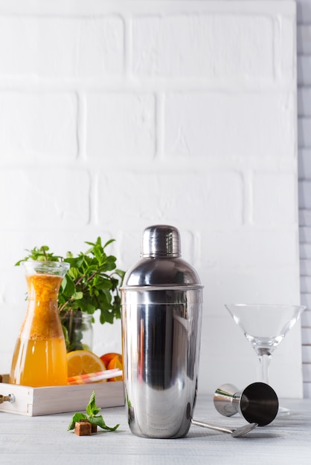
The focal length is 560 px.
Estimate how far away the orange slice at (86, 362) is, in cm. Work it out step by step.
Opposite edges: (67, 374), (105, 367)
Physical span parallel to the image plane ≈ 7.4 cm
Span in the image = √((105 - 67)² + (374 - 367)²) = 39 px
Depth = focal length · physical span / span in the image = 560 · 7.4 / 39 = 106.3 cm
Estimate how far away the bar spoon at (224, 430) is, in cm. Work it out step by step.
Opposite edges: (191, 424), (256, 427)
Physical span parallel to the image plane ≈ 9.2 cm
Span in the image = √((256 - 191)² + (427 - 424)²) = 65 px
Depth = focal length · physical span / span in the image = 560 · 9.2 / 65 = 79.3 cm
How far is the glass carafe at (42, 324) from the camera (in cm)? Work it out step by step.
Opposite edges: (40, 261), (38, 386)
Physical span parallel to the image plane ≈ 22.1 cm
Span in the image = √((40 - 38)² + (386 - 261)²) = 125 px
Depth = focal length · physical span / span in the image = 560 · 22.1 / 125 = 99.0 cm
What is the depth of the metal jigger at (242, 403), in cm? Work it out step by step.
Opposite edges: (215, 391), (278, 410)
Physical span parallel to the image plane ≈ 10.3 cm
Span in the image = √((278 - 215)² + (410 - 391)²) = 66 px
Depth = focal length · physical span / span in the image = 560 · 10.3 / 66 = 87.4 cm
